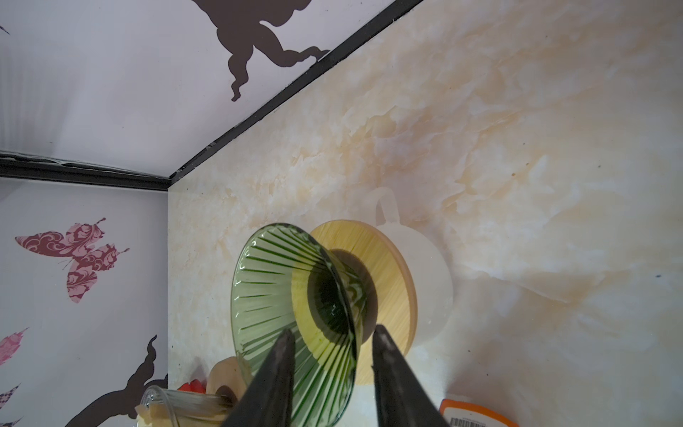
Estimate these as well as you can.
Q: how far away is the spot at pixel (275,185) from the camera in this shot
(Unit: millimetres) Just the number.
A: 375
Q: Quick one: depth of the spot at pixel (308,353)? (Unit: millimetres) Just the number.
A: 159
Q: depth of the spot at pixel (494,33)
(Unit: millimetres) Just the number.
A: 200
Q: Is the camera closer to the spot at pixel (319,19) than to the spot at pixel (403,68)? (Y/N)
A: N
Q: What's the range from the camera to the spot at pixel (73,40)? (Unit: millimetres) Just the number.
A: 303
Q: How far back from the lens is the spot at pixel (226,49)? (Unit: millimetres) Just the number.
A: 340
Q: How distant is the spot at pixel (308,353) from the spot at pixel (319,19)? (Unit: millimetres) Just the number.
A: 343
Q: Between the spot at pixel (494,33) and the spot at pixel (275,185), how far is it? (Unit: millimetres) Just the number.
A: 304
